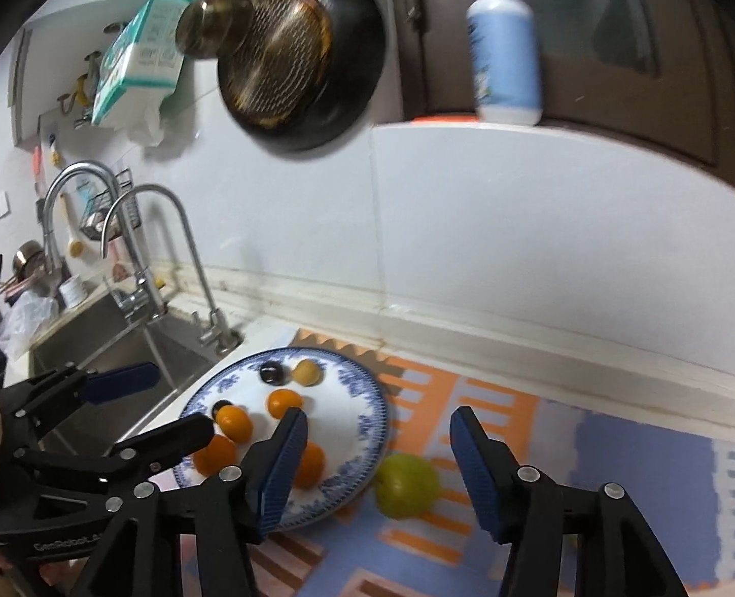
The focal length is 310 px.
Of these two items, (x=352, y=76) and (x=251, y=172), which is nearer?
(x=352, y=76)

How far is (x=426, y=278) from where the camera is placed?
0.32m

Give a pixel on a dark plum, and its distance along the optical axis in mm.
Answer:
(271, 373), 314 mm

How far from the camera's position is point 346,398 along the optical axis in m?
0.29

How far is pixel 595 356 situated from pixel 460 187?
21.1cm

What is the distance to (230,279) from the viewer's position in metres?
0.49

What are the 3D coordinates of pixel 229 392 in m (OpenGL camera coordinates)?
(-0.154, -0.101, -0.311)

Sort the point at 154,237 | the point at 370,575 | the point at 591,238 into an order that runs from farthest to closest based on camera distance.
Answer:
the point at 154,237, the point at 591,238, the point at 370,575

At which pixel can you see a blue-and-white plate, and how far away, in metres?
[369,416], 0.265 metres

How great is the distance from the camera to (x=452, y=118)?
0.26 m

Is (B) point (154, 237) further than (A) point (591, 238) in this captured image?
Yes

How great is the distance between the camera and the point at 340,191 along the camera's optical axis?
1.063ft

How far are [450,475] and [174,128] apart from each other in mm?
623

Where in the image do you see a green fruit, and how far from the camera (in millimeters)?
(407,484), 173 millimeters

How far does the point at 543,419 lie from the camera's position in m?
0.24

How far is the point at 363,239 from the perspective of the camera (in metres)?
0.34

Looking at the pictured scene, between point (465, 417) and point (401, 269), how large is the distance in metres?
0.24

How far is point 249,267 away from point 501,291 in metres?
0.36

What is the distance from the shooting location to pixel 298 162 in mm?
330

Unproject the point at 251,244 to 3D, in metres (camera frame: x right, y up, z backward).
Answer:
(-0.171, 0.083, -0.438)
